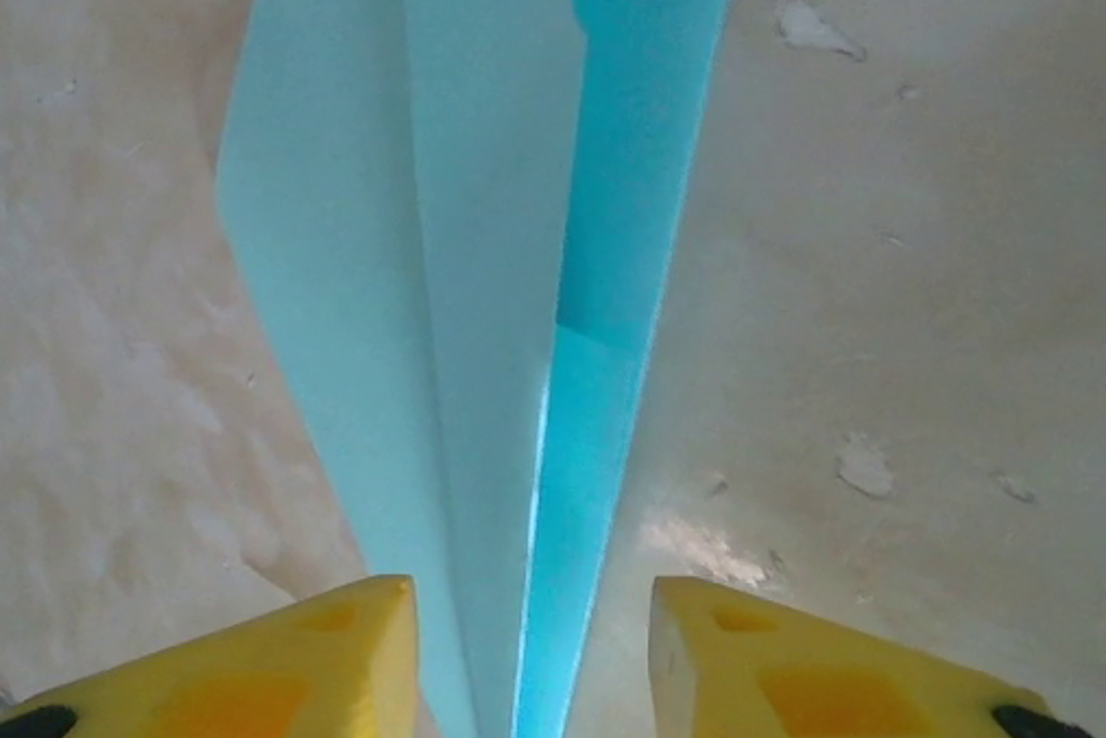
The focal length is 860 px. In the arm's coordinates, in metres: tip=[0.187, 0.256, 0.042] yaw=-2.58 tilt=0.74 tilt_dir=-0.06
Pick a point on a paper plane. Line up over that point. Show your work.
Paper plane: at (487, 199)
Spot straight below the gripper: (679, 536)
Gap right in the picture ≈ -0.033 m
Gap up in the picture ≈ 0.048 m
Picture right, in the arm's axes = (cos(yaw), sin(yaw)) = (cos(-2.58), sin(-2.58)) = (-0.846, -0.533)
Picture up, in the arm's axes = (-sin(yaw), cos(yaw)) = (0.533, -0.846)
Move = gap right × picture right + gap up × picture up = -0.033 × (-0.846, -0.533) + 0.048 × (0.533, -0.846) = (0.054, -0.023) m
Target = tip + move = (0.187, 0.256) + (0.054, -0.023) = (0.241, 0.233) m
Length of the move = √(0.054² + (-0.023)²) = 0.059 m
Lined up to begin with (within 0.02 m)? 0.059 ≥ 0.02, so no
